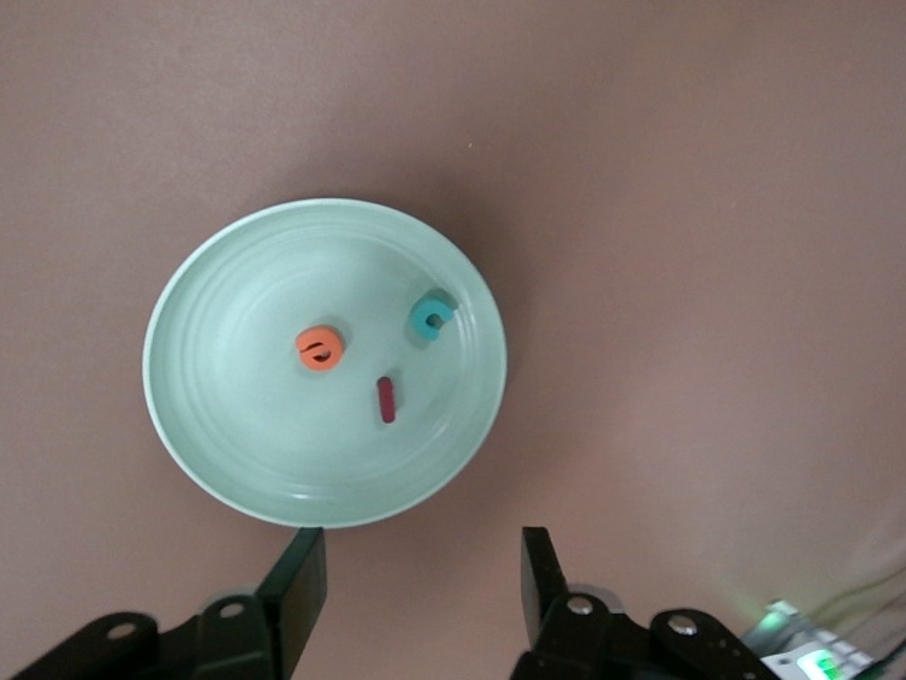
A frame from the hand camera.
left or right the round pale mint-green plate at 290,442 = left
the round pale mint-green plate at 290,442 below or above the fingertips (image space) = above
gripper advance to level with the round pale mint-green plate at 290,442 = 172 millimetres
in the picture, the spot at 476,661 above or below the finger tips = below
